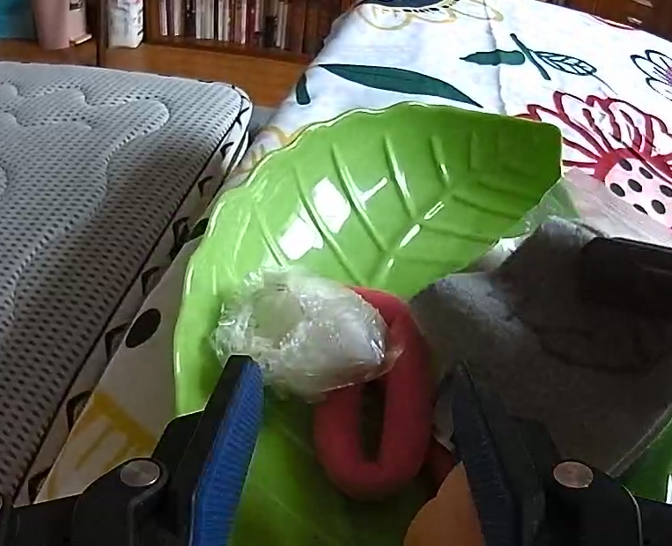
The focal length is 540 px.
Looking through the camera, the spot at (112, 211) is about 705 mm away.
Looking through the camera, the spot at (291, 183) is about 219 mm away.
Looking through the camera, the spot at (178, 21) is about 1916 mm away.
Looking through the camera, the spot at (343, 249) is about 233 mm away.
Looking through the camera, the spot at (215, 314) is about 168 mm away.
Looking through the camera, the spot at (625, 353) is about 136 mm away.
